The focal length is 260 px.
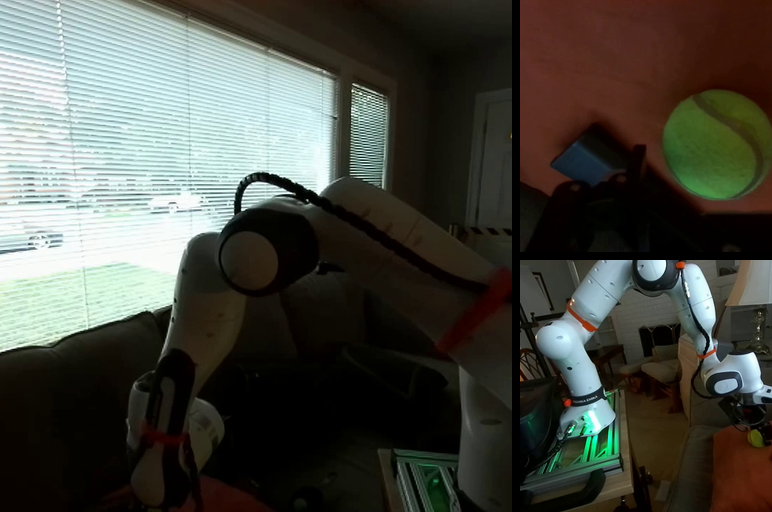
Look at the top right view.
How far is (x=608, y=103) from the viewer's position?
0.17m

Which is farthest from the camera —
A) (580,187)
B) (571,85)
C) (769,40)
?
(571,85)

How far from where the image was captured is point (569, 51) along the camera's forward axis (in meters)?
0.16

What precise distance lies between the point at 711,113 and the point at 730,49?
0.131 feet

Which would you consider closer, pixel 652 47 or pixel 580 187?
pixel 580 187

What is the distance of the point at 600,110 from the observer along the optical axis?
0.575 feet

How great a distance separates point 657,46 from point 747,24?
48 millimetres

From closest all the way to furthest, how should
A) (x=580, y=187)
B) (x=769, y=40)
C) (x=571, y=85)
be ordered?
(x=580, y=187), (x=769, y=40), (x=571, y=85)

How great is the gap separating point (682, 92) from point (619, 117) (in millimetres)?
48

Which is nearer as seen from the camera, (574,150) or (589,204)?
(589,204)

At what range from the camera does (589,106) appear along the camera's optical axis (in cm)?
17.7

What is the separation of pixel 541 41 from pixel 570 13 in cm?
2.8

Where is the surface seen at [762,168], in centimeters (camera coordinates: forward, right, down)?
(12.4, 5.8, 2.1)

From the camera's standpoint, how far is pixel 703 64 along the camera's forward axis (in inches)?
5.60

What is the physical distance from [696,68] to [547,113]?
0.11m

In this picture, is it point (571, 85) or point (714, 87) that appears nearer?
point (714, 87)

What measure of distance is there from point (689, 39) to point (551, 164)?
13.4cm

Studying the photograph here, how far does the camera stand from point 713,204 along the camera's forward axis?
0.19 meters

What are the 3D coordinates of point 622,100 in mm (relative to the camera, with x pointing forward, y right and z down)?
(166, -15, -16)

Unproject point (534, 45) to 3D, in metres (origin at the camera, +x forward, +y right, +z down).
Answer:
(0.166, -0.069, -0.050)

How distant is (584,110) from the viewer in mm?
180

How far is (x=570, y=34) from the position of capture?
0.505ft

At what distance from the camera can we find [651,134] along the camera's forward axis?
0.17m
